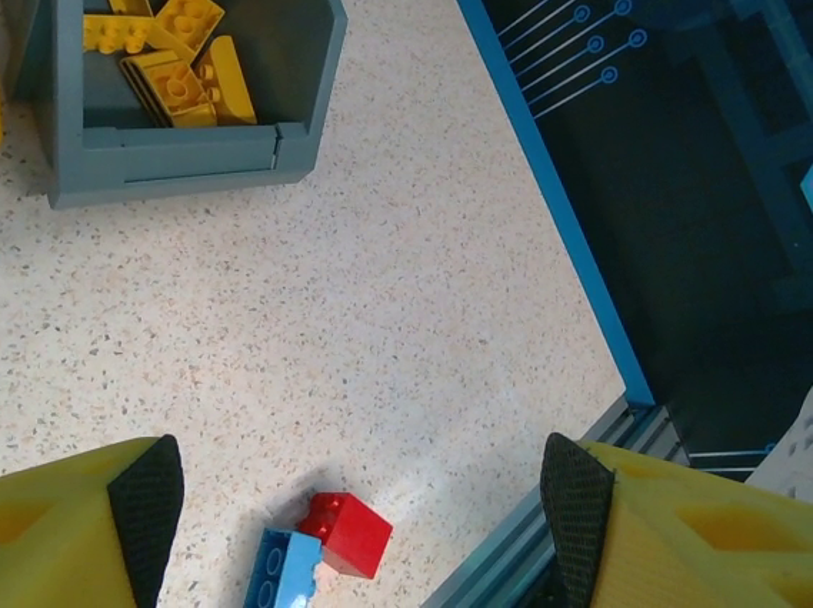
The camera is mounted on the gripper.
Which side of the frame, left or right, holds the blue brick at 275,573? left
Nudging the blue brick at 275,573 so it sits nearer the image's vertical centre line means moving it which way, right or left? right
